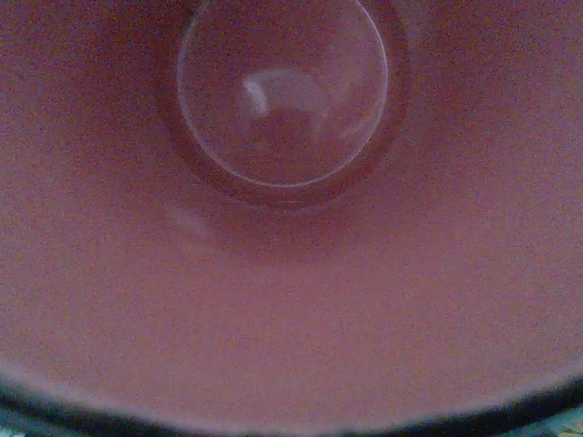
[request] Pixel (x=346, y=348): less than 5.8 inches from camera?
A) No B) Yes
[reply] B)
[request] Pixel (x=198, y=137) vs pixel (x=353, y=372): is the first one nearer the camera?
A) Yes B) No
[reply] B)
[request] Pixel (x=186, y=376) or pixel (x=193, y=74), farther from camera?
A) pixel (x=193, y=74) B) pixel (x=186, y=376)
[reply] A)
[request] From where this photo was taken, how far away is pixel (x=240, y=351)?
A) 2.8 inches B) 1.5 inches
[reply] A)
[request] What is the distance between the camera and pixel (x=297, y=91)?
A) 11.0 inches B) 1.7 inches C) 5.9 inches D) 3.1 inches
[reply] C)
[request] What is the true 3D distance from pixel (x=198, y=137) to pixel (x=346, y=348)?
A) 4.4 inches B) 11.9 inches C) 2.7 inches D) 7.3 inches
[reply] A)
[request] Could you work out the distance between pixel (x=297, y=91) and pixel (x=193, y=74)?
A) 2.7 inches B) 1.7 inches
[reply] B)
